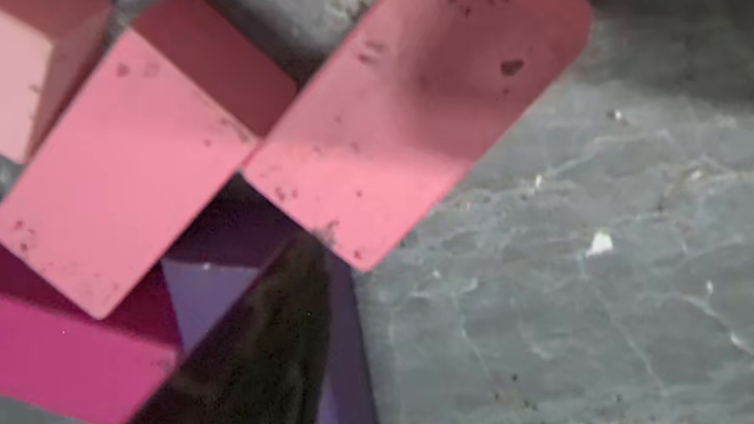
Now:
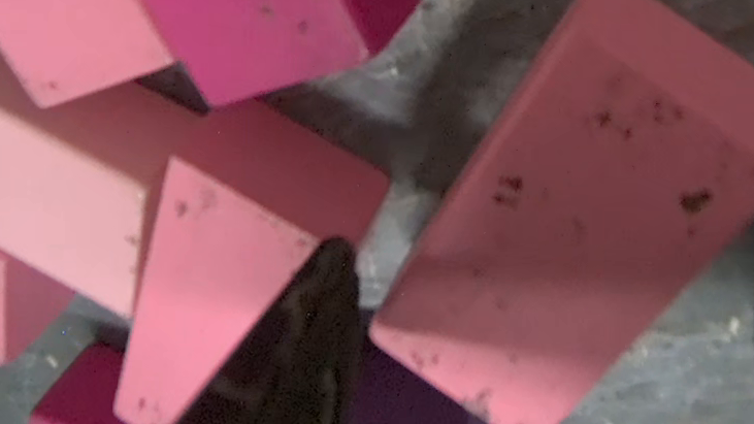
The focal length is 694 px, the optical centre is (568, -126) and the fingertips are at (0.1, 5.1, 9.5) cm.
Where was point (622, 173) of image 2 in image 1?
[460, 43]
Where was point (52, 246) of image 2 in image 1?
out of view
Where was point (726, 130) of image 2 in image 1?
[539, 14]
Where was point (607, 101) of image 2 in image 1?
out of view
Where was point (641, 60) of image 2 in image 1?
out of view
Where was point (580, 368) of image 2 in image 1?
[411, 201]
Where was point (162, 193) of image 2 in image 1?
[105, 56]
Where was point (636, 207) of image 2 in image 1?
[468, 70]
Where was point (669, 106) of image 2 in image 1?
out of view
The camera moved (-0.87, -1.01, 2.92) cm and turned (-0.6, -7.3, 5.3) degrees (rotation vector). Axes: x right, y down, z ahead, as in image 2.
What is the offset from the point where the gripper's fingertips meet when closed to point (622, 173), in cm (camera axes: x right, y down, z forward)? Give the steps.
In image 1: (460, 43)
Lens distortion: small
With the camera's turn undone = (460, 43) rotated by (0.6, 7.3, -5.3) degrees = (565, 39)
Disparity in y = 39 − 173 = -134 px
Pixels from centre = 39 − (-126) = 165 px
Depth = (focal length × move down − pixels from centre × move ahead) / disparity = (694 × (-1.01) − 165 × 2.92) / (-134) = (-700.94 − 481.8) / (-134) = -1182.74 / (-134) = 8.8 cm
Right of the camera ≈ 0.7 cm
Down from the camera ≈ 3.5 cm
From the fingertips = (right, down, depth) − fingertips = (0.7, 3.5, 8.8) − (0.1, 5.1, 9.5) = (0.6, -1.6, -0.7) cm
Between the fingers? maybe
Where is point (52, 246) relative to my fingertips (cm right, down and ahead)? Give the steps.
In image 1: out of view, so can't triangulate
Depth ≈ 11.2 cm
Right of the camera ≈ -8.3 cm
Down from the camera ≈ 5.6 cm
From the fingertips = (right, down, depth) − fingertips = (-8.3, 5.6, 11.2) − (0.1, 5.1, 9.5) = (-8.4, 0.5, 1.7) cm
Between the fingers? no
